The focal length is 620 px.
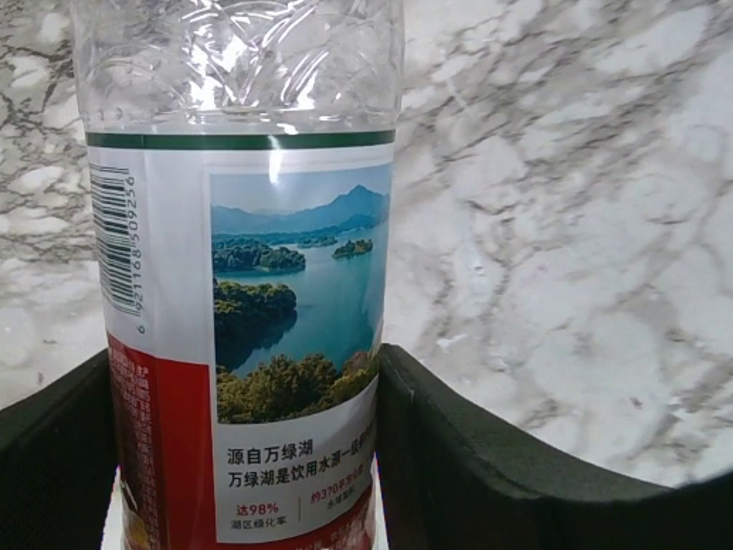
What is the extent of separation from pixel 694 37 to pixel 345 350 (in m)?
0.362

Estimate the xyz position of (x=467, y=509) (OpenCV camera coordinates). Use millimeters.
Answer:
(12, 29, 77)

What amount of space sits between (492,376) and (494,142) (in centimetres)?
13.2

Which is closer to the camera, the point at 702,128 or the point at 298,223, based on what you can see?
the point at 298,223

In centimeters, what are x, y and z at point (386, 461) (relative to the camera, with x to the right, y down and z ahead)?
(0.4, 3.9, 12.9)

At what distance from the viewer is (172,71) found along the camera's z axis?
0.311ft

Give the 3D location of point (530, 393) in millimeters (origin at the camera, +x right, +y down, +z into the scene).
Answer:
(94, 69, 375)

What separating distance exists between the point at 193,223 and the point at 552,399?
0.327m

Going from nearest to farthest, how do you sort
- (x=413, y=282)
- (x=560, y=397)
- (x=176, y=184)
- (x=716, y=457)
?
(x=176, y=184), (x=413, y=282), (x=560, y=397), (x=716, y=457)

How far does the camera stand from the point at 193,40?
9.5 centimetres

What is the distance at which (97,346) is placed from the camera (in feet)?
0.979

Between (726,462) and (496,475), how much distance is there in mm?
417

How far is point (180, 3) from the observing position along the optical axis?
0.308 ft

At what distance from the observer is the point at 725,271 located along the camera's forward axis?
15.92 inches

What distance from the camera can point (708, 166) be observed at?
1.286 ft

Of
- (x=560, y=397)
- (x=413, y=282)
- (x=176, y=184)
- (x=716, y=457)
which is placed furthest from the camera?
(x=716, y=457)

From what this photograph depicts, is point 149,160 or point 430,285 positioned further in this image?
point 430,285

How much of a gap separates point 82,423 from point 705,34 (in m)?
0.404

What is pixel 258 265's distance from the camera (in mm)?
96

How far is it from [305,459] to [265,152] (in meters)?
0.053

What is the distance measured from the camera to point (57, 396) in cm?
10.0

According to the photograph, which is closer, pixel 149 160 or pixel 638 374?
pixel 149 160

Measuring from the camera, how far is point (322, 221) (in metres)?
0.098
